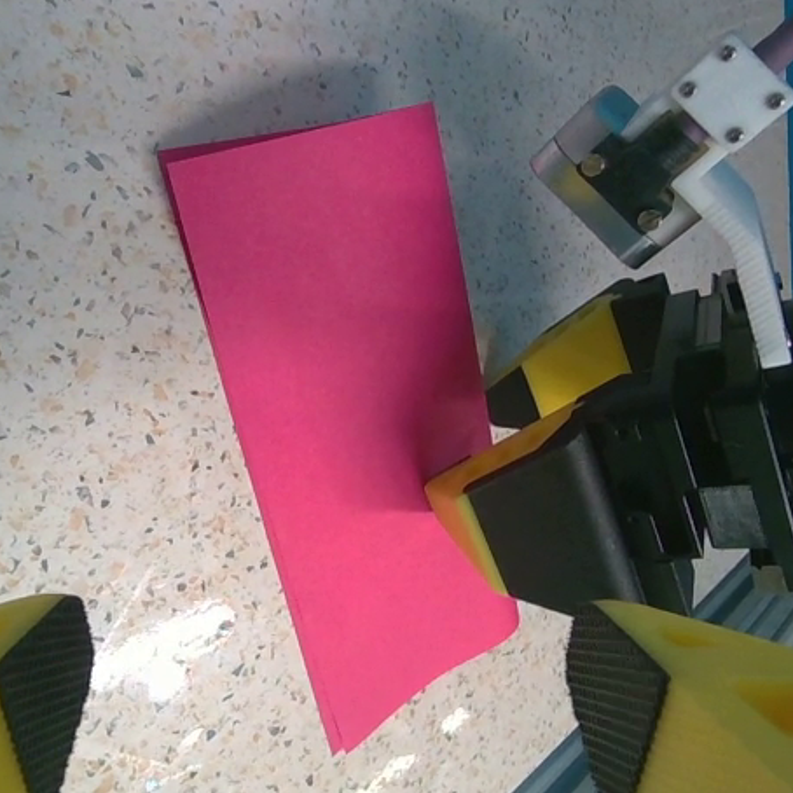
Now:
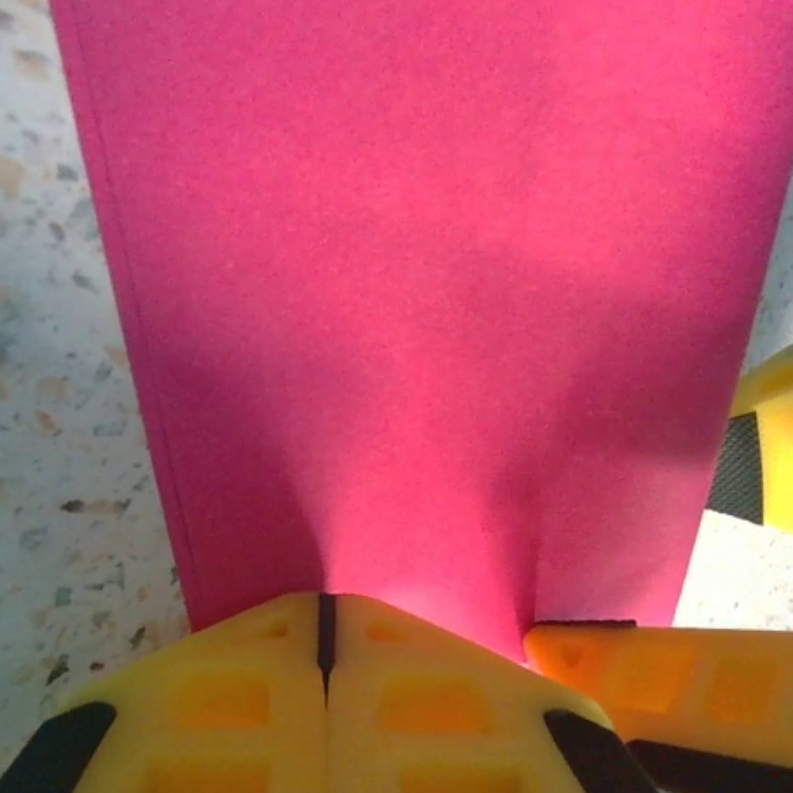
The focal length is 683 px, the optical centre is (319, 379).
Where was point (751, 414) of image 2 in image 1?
[519, 367]
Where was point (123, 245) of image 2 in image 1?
[202, 293]
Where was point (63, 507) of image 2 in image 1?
[191, 392]
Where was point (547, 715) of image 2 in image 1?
on the gripper
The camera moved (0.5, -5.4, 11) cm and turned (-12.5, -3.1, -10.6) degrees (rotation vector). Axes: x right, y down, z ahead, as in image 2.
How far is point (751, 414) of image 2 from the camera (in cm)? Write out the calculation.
Same point in image 1: (519, 367)
Lens distortion: small
Corrected for the turn = (519, 367) rotated by (12.5, 3.1, 10.6) degrees = (578, 257)
Disparity in x = 578 - 751 = -173 px
Pixels from centre = 578 - 319 = 259 px
Depth = (focal length * move right - pixels from centre * move ahead) / disparity = (683 * 0.5 - 259 * 11) / (-173) = (341.5 - 2849) / (-173) = -2507.5 / (-173) = 14.5 cm
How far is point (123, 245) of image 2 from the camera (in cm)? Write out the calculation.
Same point in image 1: (202, 293)
Lens distortion: small
Corrected for the turn = (202, 293) rotated by (12.5, 3.1, 10.6) degrees = (267, 119)
Disparity in x = 267 - 123 = 144 px
Pixels from centre = 267 - 319 = -52 px
Depth = (focal length * move right - pixels from centre * move ahead) / disparity = (683 * 0.5 - (-52) * 11) / 144 = (341.5 - (-572)) / 144 = 913.5 / 144 = 6.3 cm
